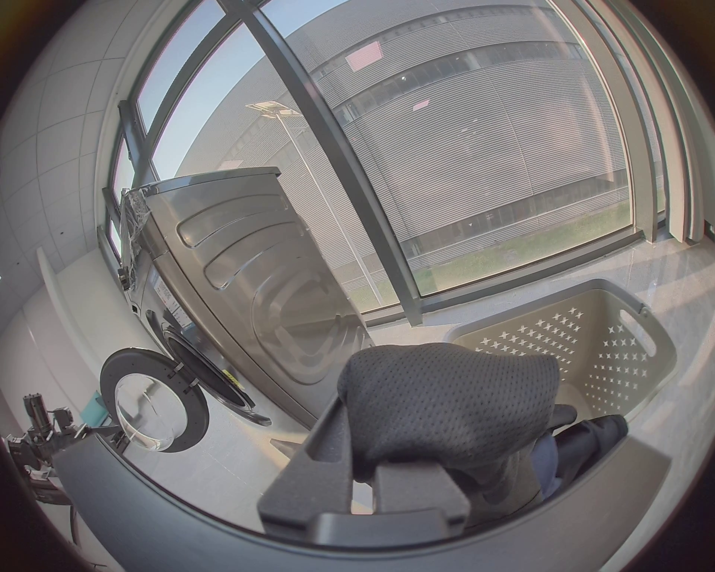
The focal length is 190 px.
What is the depth value of the spot at pixel (371, 219)? Answer in a sentence.
The spot at pixel (371, 219) has a depth from the camera of 28.8 in.
Camera distance of the spot at pixel (240, 323)? Answer in a sentence.
The picture puts the spot at pixel (240, 323) at a depth of 11.5 in.
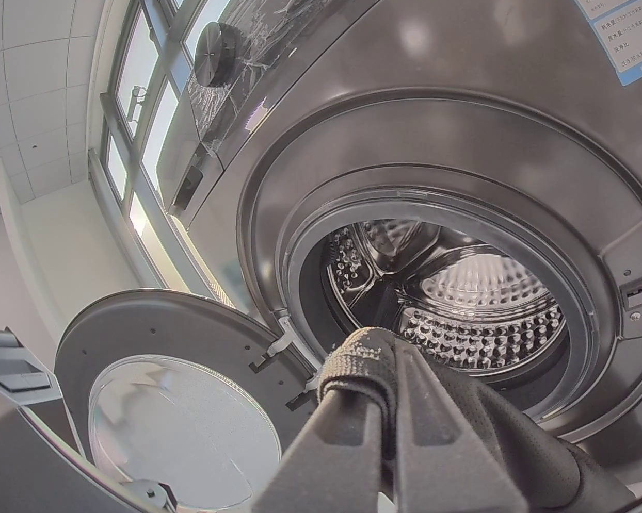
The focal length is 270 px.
What is the depth value of the spot at pixel (485, 94)? Answer in a sentence.
The spot at pixel (485, 94) has a depth from the camera of 4.2 in.
Camera distance of the spot at pixel (612, 103)? Answer in a sentence.
The picture puts the spot at pixel (612, 103) at a depth of 2.6 in.
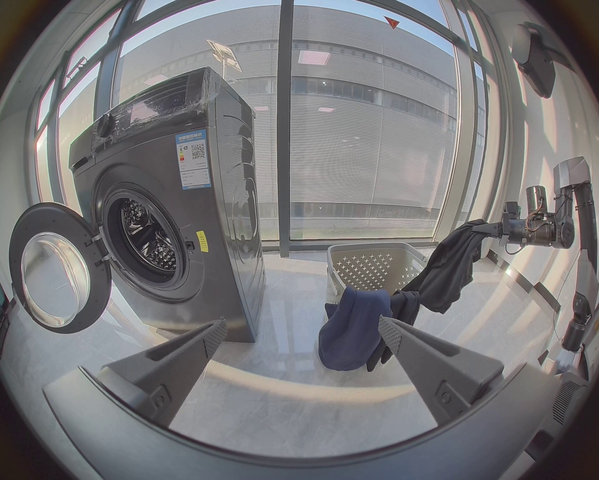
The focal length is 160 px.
What is the depth value of the spot at pixel (348, 235)? Answer in a sentence.
The spot at pixel (348, 235) has a depth from the camera of 50.0 in.
Camera distance of the spot at pixel (200, 241)? Answer in a sentence.
The picture puts the spot at pixel (200, 241) at a depth of 13.2 in.
